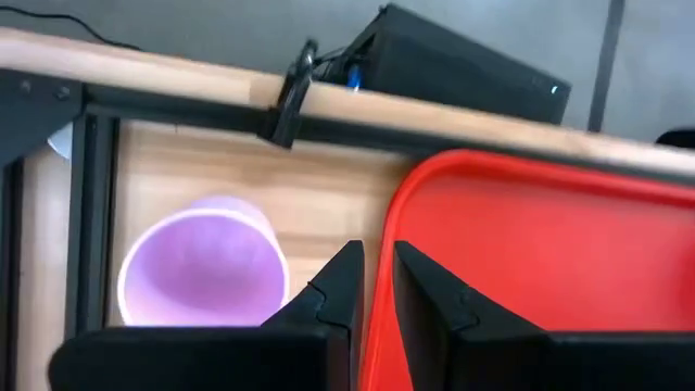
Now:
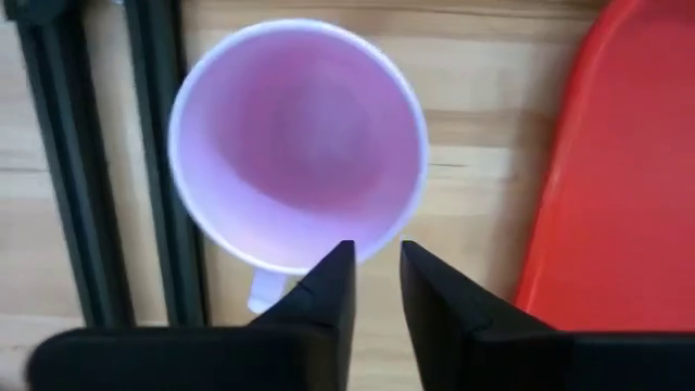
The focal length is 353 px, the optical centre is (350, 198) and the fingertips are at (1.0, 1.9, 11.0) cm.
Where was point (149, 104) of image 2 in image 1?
[80, 232]
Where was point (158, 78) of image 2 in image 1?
[92, 216]
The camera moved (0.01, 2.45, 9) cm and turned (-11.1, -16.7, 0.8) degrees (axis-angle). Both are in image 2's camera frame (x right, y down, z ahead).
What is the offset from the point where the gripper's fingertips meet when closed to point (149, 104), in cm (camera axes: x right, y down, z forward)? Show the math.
Same point in image 1: (80, 232)
Lens distortion: small
Without the rotation = (80, 232) rotated by (11.1, 16.7, -0.8) degrees = (217, 166)
Shift in x = 217 - 149 = 68 px
Pixels from centre = 217 - 350 = -133 px
Depth = (focal length * move right - pixels from centre * move ahead) / shift = (353 * 0.01 - (-133) * 9) / 68 = (3.53 - (-1197)) / 68 = 1200.53 / 68 = 17.7 cm
Right of the camera = (x - centre x) * depth / focal length = (149 - 350) * 17.7 / 353 = -10.1 cm
Down from the camera = (y - centre y) * depth / focal length = (104 - 198) * 17.7 / 353 = -4.7 cm
Offset = (right, down, depth) - fingertips = (-10.1, -4.7, 17.7) - (1.0, 1.9, 11.0) = (-11.1, -6.6, 6.7) cm
If I closed now, would that point be between the fingertips? no
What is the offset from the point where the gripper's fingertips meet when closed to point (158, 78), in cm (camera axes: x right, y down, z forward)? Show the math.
Same point in image 1: (92, 216)
Lens distortion: small
Without the rotation = (92, 216) rotated by (11.1, 16.7, -0.8) degrees = (224, 152)
Shift in y = 152 - 78 = 74 px
Pixels from centre = 152 - 198 = -46 px
Depth = (focal length * move down - pixels from centre * move ahead) / shift = (353 * 2.45 - (-46) * 9) / 74 = (864.85 - (-414)) / 74 = 1278.85 / 74 = 17.3 cm
Right of the camera = (x - centre x) * depth / focal length = (158 - 350) * 17.3 / 353 = -9.4 cm
Down from the camera = (y - centre y) * depth / focal length = (78 - 198) * 17.3 / 353 = -5.9 cm
Offset = (right, down, depth) - fingertips = (-9.4, -5.9, 17.3) - (1.0, 1.9, 11.0) = (-10.4, -7.8, 6.3) cm
If I closed now, would that point be between the fingertips? no
